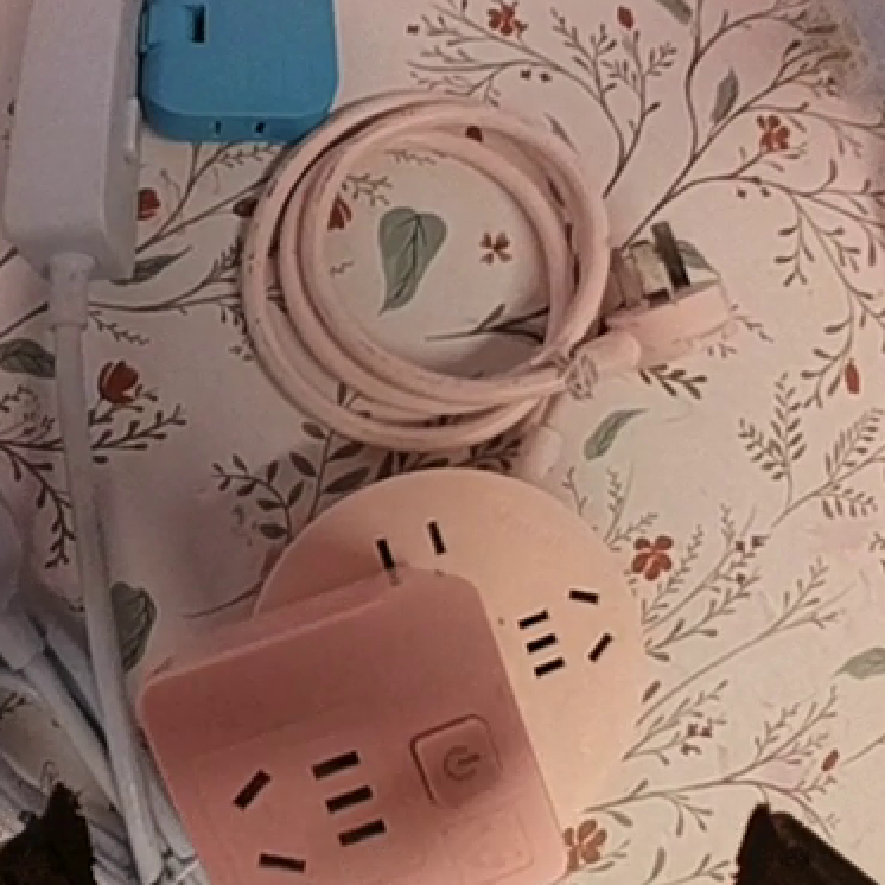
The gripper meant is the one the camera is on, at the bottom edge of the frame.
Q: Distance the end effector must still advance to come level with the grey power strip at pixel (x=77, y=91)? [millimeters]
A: About 132 mm
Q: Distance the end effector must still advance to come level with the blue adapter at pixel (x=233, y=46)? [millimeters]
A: About 174 mm
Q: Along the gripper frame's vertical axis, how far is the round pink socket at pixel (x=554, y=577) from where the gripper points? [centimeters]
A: Down: 2.3 cm
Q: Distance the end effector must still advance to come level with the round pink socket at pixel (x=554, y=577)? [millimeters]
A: About 101 mm
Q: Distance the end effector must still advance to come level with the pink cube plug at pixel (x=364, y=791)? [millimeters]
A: About 25 mm
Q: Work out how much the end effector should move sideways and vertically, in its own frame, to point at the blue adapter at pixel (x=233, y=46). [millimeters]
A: Left: 52 mm, up: 104 mm
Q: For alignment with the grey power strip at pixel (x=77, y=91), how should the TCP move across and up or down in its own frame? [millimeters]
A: Left: 83 mm, up: 94 mm
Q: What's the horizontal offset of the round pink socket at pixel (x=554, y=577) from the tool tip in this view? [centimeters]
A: Right: 3.4 cm
